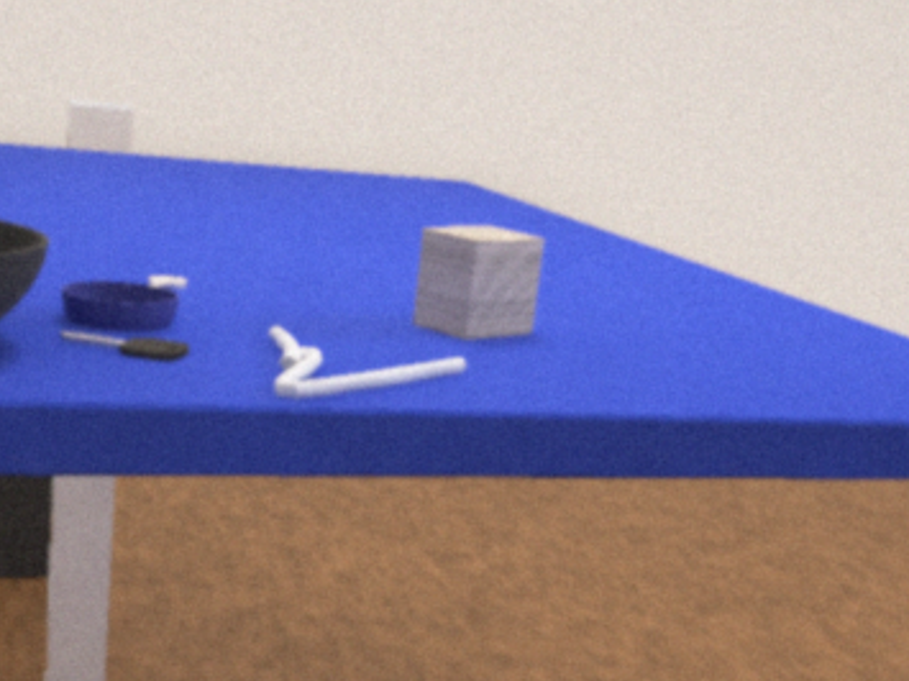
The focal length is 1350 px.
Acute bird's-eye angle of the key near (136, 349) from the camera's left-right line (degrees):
9
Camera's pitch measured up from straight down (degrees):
79
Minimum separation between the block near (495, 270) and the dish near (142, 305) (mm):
134
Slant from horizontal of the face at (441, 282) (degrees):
90
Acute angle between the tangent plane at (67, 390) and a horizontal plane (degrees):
1
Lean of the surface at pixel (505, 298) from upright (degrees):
0
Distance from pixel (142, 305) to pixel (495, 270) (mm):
190
